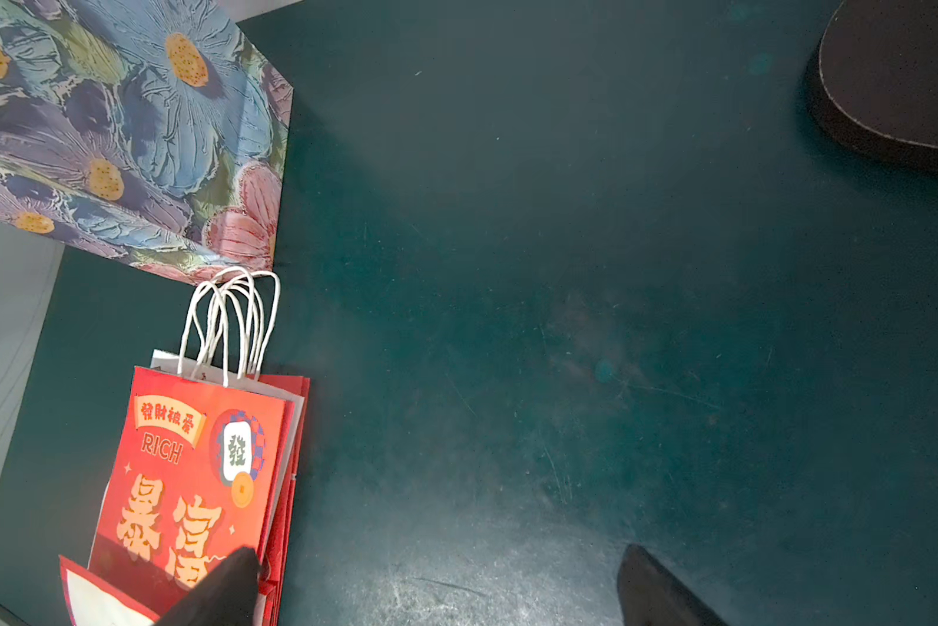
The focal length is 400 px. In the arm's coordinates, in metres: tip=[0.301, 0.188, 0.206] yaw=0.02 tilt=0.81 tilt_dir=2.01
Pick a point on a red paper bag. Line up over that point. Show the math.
Red paper bag: at (196, 478)
Going straight down, the gripper lands at: (550, 499)
Gap right in the picture ≈ -0.294 m
Gap up in the picture ≈ 0.007 m
Picture right, in the arm's axes = (cos(yaw), sin(yaw)) = (cos(0.02), sin(0.02)) = (1.000, 0.020)
Picture up, in the arm's axes = (-sin(yaw), cos(yaw)) = (-0.020, 1.000)
Move = gap right × picture right + gap up × picture up = -0.294 × (1.000, 0.020) + 0.007 × (-0.020, 1.000) = (-0.294, 0.001) m
New position = tip + move = (0.301, 0.188) + (-0.294, 0.001) = (0.007, 0.189) m
Distance to move = √((-0.294)² + 0.001²) = 0.294 m
Lined up before the move (within 0.02 m)? 0.294 ≥ 0.02, so no
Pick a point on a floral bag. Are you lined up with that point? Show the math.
Floral bag: at (98, 123)
Going straight down, the gripper lands at: (550, 499)
Gap right in the picture ≈ -0.265 m
Gap up in the picture ≈ 0.233 m
Picture right, in the arm's axes = (cos(yaw), sin(yaw)) = (cos(0.02), sin(0.02)) = (1.000, 0.020)
Picture up, in the arm's axes = (-sin(yaw), cos(yaw)) = (-0.020, 1.000)
Move = gap right × picture right + gap up × picture up = -0.265 × (1.000, 0.020) + 0.233 × (-0.020, 1.000) = (-0.270, 0.228) m
New position = tip + move = (0.301, 0.188) + (-0.270, 0.228) = (0.031, 0.416) m
Distance to move = √((-0.270)² + 0.228²) = 0.353 m
Lined up (within 0.02 m)? 0.353 ≥ 0.02, so no
